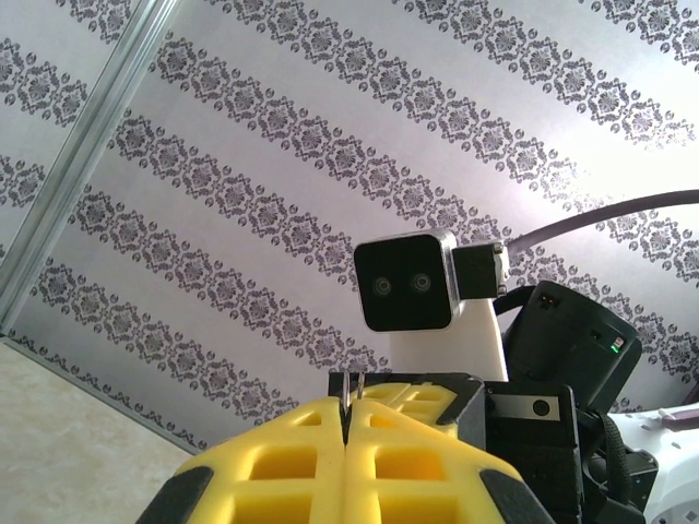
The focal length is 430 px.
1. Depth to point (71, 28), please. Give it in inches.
21.4 inches.
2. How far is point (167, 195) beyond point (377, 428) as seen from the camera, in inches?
23.2 inches.
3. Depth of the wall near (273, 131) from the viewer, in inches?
25.8 inches.
